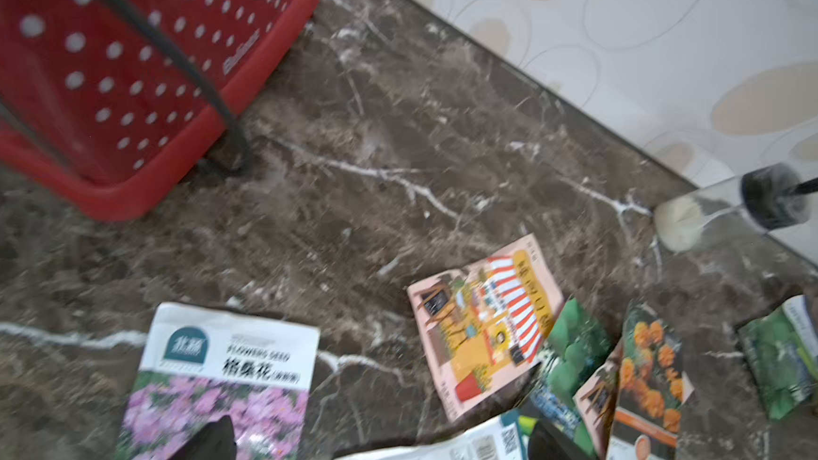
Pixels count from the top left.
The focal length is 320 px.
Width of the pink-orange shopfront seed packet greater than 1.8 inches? yep
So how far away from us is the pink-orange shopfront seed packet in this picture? The camera is 11.9 inches from the pink-orange shopfront seed packet.
